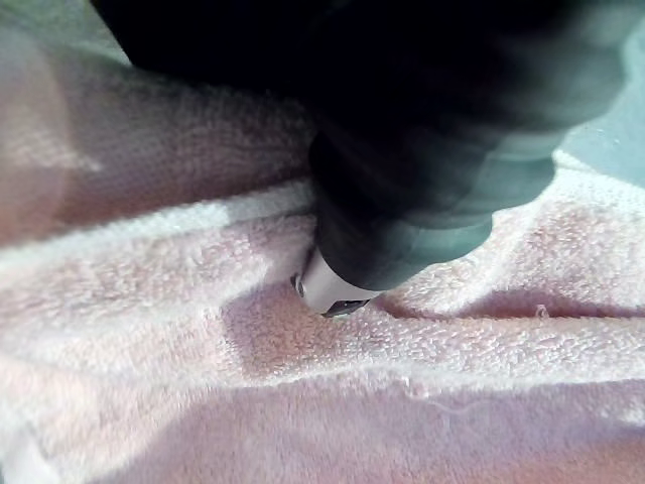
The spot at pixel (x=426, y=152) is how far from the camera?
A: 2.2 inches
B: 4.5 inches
A: 2.2 inches

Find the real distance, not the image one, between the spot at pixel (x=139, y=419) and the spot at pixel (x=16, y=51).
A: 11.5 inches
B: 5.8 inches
B: 5.8 inches

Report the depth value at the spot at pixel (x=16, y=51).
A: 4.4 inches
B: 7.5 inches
A: 4.4 inches

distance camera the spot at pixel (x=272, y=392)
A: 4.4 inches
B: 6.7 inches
A: 4.4 inches

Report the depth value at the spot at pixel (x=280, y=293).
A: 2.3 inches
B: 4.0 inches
B: 4.0 inches

